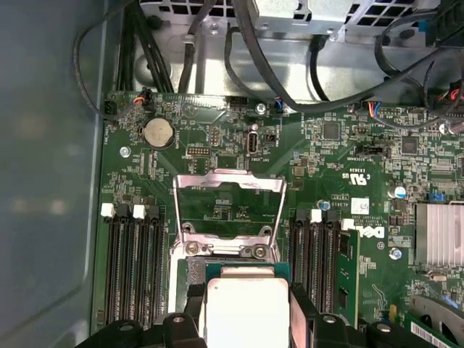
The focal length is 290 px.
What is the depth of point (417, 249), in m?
0.201
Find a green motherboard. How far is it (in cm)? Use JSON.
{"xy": [327, 155], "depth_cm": 20.6}
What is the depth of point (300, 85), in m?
0.222
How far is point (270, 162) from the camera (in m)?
0.205
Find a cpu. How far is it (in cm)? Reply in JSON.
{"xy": [247, 311], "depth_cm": 14.3}
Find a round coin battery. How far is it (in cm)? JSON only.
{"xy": [156, 132], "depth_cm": 19.8}
